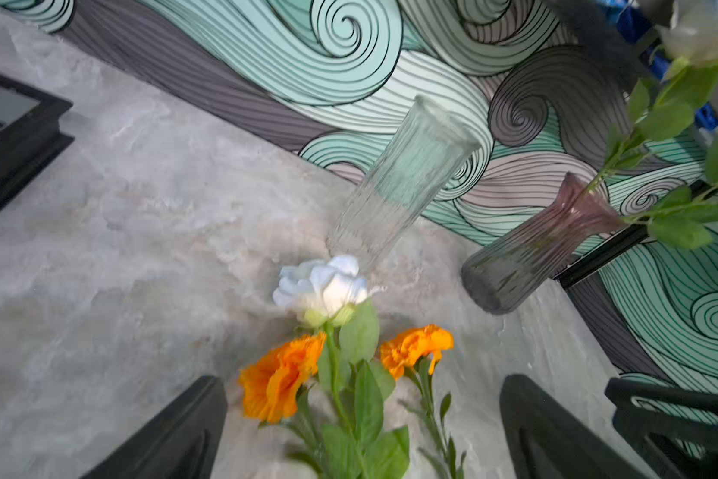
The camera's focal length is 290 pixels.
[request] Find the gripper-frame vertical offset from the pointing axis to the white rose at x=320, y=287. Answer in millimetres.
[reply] down by 74 mm
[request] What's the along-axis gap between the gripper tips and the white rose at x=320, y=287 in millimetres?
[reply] 144 mm
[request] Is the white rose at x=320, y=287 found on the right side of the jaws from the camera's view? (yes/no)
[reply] no
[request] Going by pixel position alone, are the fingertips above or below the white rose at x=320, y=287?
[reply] below
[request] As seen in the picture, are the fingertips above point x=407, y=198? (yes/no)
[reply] no
